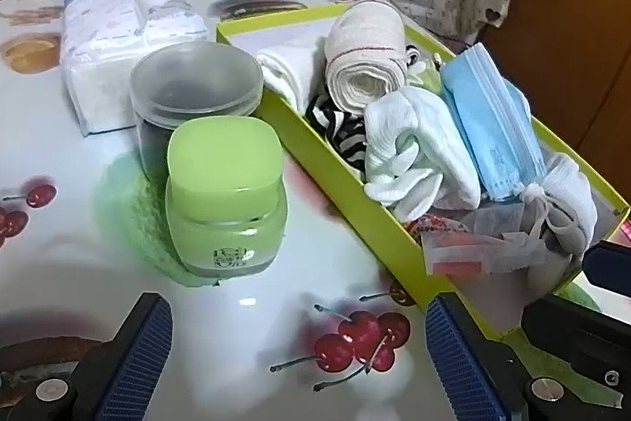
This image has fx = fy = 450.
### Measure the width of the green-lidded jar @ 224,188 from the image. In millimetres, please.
49 mm

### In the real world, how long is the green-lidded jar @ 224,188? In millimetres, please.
72 mm

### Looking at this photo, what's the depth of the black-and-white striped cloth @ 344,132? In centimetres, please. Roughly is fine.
24 cm

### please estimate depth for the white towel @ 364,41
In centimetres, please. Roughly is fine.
24 cm

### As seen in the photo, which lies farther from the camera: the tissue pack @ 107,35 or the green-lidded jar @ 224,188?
the tissue pack

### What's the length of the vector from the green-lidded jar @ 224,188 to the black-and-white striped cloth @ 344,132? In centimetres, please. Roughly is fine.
10 cm

